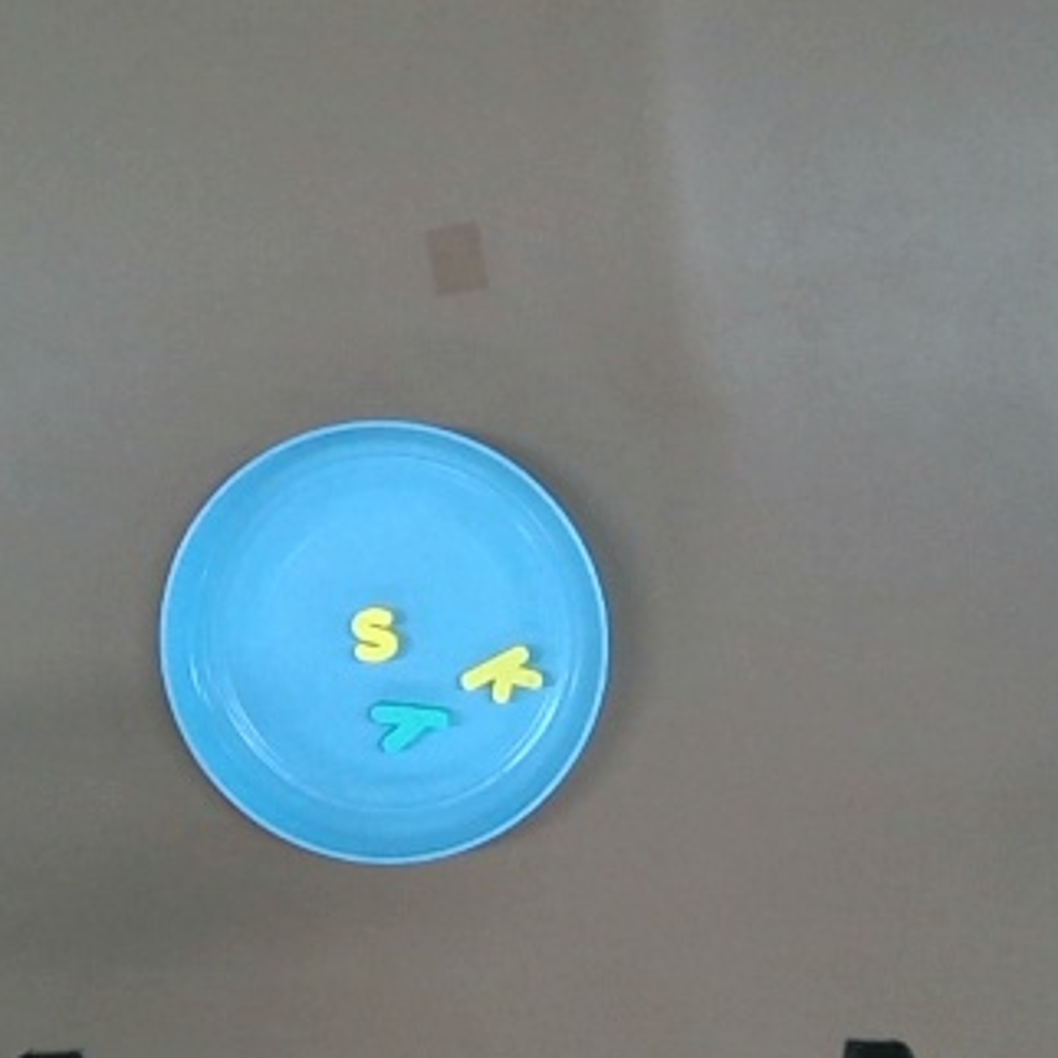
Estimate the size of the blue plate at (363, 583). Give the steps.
Actual size ≈ 19.7 cm
Edges: (162, 642), (606, 642)
Size in the image = 606 - 162 = 444 px
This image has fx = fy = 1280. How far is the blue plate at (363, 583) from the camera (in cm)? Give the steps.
Depth = focal length * actual size / size in the image = 1280 * 19.7 / 444 = 56.8 cm
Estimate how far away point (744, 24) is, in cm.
55.4
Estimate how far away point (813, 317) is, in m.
0.57
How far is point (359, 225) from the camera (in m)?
0.56
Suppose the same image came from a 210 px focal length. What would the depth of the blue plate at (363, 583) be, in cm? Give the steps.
Depth = focal length * actual size / size in the image = 210 * 19.7 / 444 = 9.3 cm
